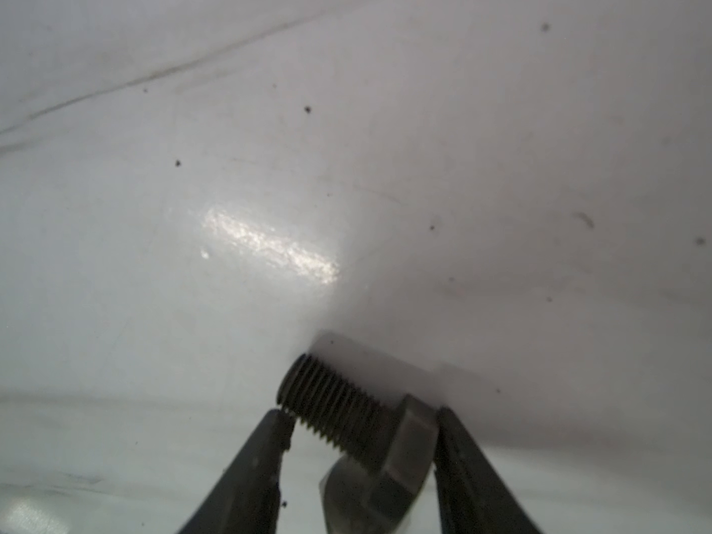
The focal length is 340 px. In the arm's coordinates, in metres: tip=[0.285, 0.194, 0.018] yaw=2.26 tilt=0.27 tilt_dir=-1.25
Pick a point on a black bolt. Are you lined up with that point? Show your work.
Black bolt: at (319, 397)
Going straight down, the gripper lands at: (352, 428)
Gap right in the picture ~ -0.008 m
Gap up in the picture ~ 0.011 m
Picture right, in the arm's axes = (cos(yaw), sin(yaw)) = (cos(2.26), sin(2.26)) = (-0.636, 0.772)
Picture up, in the arm's axes = (-sin(yaw), cos(yaw)) = (-0.772, -0.636)
Move = gap right * picture right + gap up * picture up = -0.008 * (-0.636, 0.772) + 0.011 * (-0.772, -0.636) = (-0.003, -0.013) m
Goal = tip + move = (0.285, 0.194) + (-0.003, -0.013) = (0.282, 0.181) m
Length of the move = sqrt((-0.003)**2 + (-0.013)**2) = 0.013 m
Lined up (within 0.02 m)? 0.013 < 0.02, so yes
